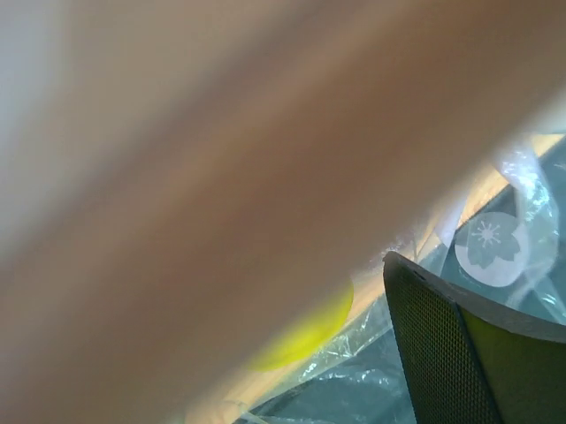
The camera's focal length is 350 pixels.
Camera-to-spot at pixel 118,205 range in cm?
22.2

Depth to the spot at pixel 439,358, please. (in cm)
9.4

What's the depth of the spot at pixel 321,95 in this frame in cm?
23.5

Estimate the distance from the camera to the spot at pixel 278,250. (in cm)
23.0

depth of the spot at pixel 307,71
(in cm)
23.5

